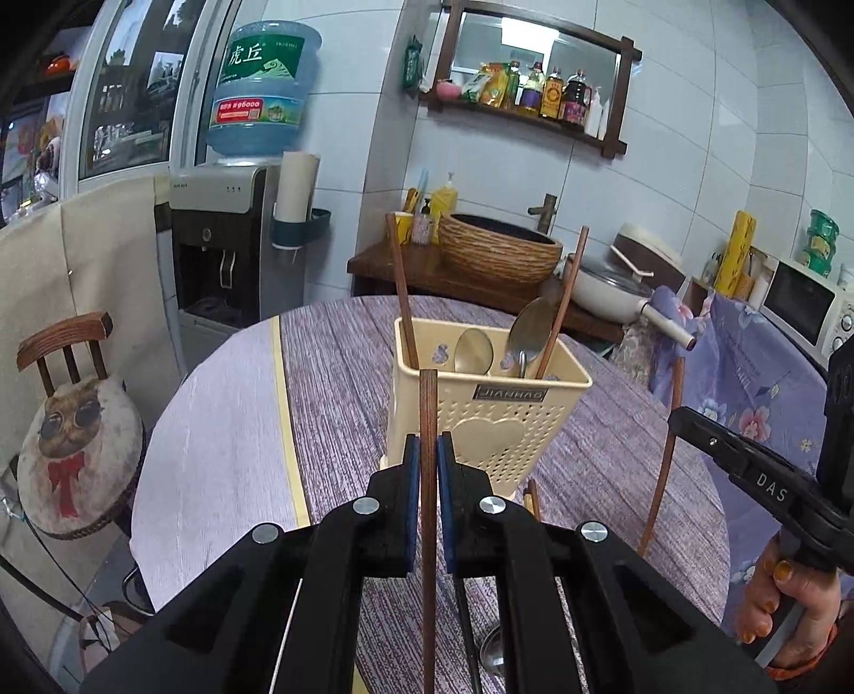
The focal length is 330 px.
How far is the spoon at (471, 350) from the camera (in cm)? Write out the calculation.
Real size ≈ 3.3 cm
Edge pixels: (454, 349), (493, 353)
Apparent size = √((493 − 454)² + (353 − 349)²) = 39 px
Distance = focal length × real size ÷ apparent size = 330 × 3.3 ÷ 39 = 27.9 cm
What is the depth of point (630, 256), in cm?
90.2
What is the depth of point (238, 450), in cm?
28.0
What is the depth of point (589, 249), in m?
1.116
